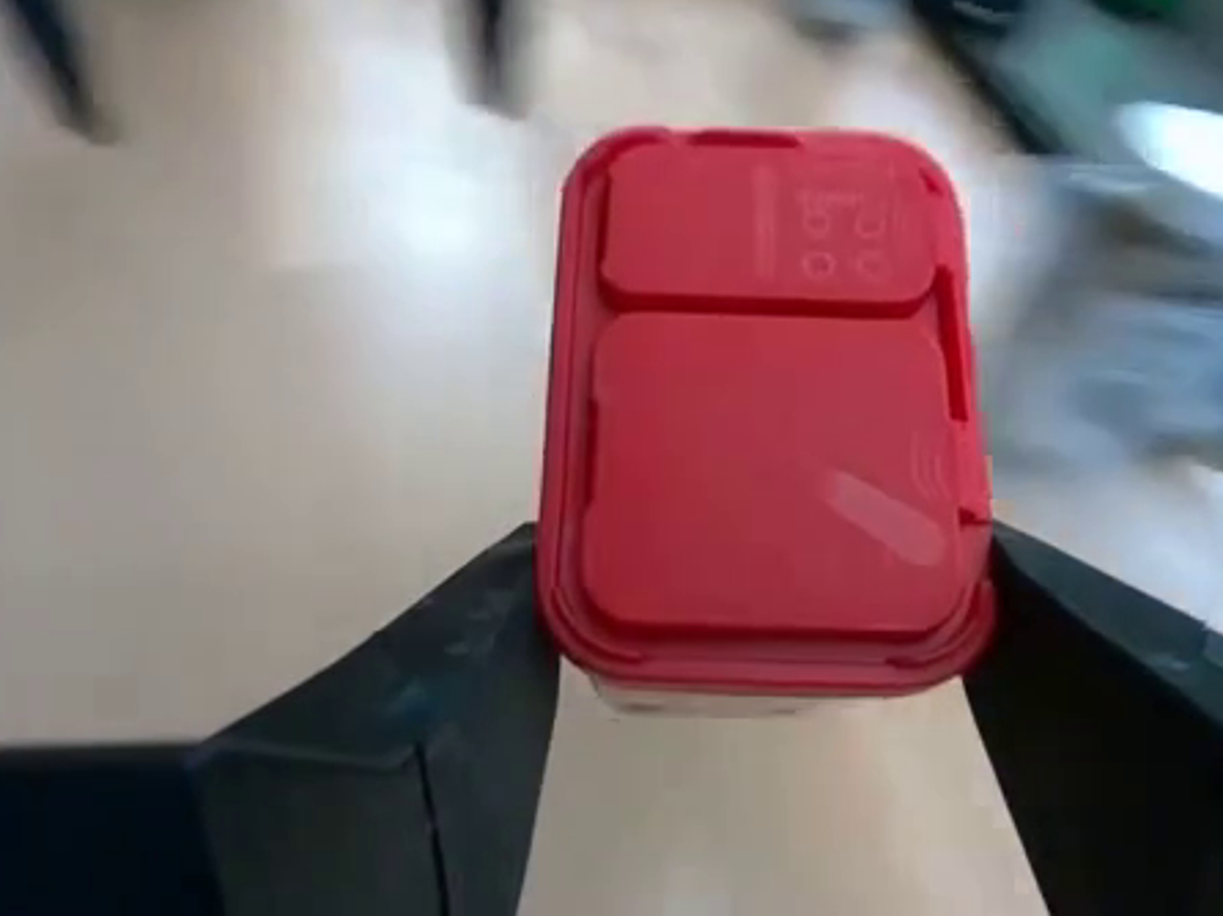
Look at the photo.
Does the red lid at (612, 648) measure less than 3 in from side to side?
yes

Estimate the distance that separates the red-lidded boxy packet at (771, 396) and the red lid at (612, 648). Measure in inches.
around 1.1 in

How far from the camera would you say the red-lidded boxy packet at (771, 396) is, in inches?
around 3.5 in

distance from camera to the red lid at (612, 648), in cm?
around 8.4 cm

